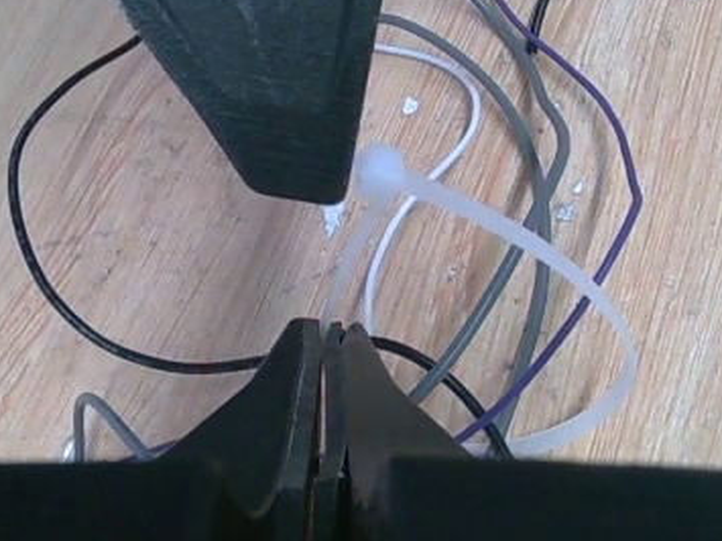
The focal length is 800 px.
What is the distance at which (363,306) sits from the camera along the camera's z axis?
210 mm

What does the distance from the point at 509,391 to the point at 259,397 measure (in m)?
0.098

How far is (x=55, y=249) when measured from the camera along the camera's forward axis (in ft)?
0.854

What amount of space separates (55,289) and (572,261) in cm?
16.2

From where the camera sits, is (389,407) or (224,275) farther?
(224,275)

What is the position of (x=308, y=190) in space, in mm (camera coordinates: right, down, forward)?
(-7, -10, 103)

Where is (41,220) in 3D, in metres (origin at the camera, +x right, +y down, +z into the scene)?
(-0.110, -0.017, 0.267)

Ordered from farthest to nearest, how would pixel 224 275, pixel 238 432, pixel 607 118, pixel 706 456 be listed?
pixel 224 275 > pixel 607 118 > pixel 706 456 > pixel 238 432

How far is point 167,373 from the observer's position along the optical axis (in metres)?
0.226

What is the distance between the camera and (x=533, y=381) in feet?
0.612

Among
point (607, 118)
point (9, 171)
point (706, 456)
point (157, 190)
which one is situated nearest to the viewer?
point (706, 456)

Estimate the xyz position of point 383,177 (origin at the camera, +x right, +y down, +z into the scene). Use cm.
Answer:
(0.6, -2.6, 22.0)

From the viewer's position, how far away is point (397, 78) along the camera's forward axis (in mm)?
230

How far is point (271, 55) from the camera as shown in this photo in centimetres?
9.3

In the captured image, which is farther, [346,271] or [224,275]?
[224,275]

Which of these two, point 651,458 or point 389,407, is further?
point 651,458

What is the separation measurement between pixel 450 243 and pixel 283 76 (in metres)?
0.117

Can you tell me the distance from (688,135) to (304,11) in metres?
0.131

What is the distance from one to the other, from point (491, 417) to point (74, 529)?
0.160 metres

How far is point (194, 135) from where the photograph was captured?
25.3 cm

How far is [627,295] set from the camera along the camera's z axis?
0.185 metres

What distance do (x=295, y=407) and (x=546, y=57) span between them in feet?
0.484

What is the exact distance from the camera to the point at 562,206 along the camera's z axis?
0.649 ft
